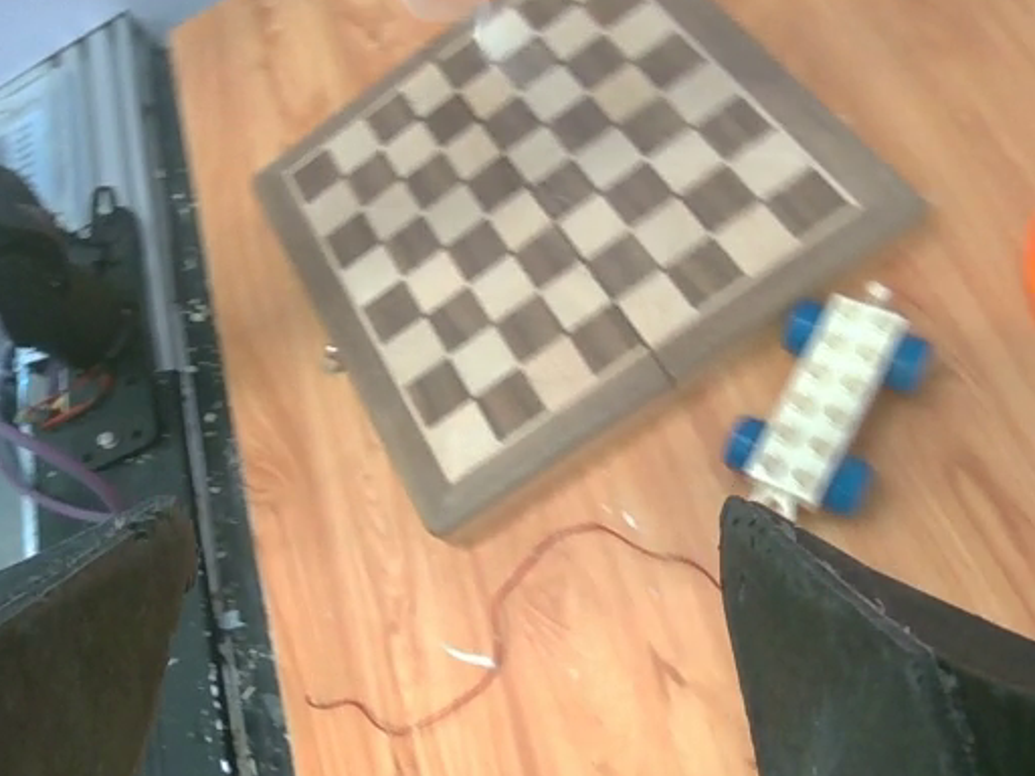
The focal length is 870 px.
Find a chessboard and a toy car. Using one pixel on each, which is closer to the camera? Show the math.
Chessboard: pixel (569, 209), depth ≈ 47.5 cm
Toy car: pixel (862, 352), depth ≈ 38.9 cm
Compare the depths: 38.9 < 47.5
Closer to the camera: toy car
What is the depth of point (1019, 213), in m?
0.41
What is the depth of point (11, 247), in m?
0.48
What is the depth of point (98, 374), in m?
0.58
